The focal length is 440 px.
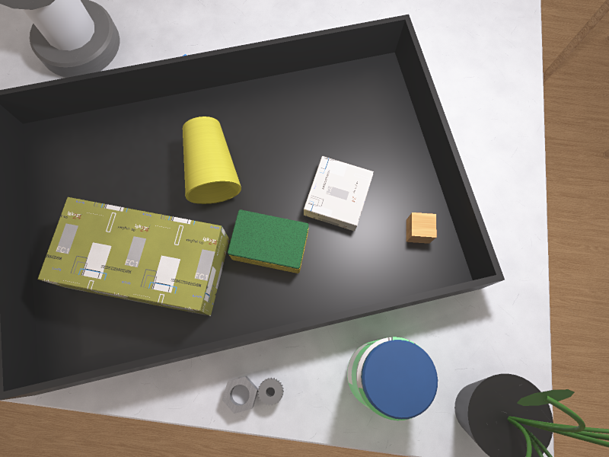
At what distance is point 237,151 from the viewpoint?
2.164 feet

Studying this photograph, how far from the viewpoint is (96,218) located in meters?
0.557

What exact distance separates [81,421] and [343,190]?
50.62 inches

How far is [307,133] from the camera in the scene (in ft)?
2.196

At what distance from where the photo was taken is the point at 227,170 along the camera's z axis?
22.94 inches

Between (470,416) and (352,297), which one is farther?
(352,297)

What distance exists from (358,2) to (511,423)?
25.88 inches

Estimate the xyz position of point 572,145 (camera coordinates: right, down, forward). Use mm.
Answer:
(1031, -317, 1705)

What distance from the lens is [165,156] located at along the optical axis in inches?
25.81

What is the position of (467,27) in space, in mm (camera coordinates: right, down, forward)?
(269, -330, 731)

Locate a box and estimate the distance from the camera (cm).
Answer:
[338,193], 61.2 cm

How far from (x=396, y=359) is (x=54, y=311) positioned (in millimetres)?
448

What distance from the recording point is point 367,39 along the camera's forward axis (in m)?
0.666

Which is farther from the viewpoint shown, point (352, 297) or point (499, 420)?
point (352, 297)

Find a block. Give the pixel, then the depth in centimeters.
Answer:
(421, 228), 59.6 centimeters

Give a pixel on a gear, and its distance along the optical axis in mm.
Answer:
(266, 395), 546 mm

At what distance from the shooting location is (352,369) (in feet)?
1.716

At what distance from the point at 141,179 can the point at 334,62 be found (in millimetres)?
347

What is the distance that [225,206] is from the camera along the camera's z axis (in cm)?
63.5

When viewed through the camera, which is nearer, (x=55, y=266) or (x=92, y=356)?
(x=55, y=266)

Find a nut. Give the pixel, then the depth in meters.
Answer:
(230, 399), 0.546 meters
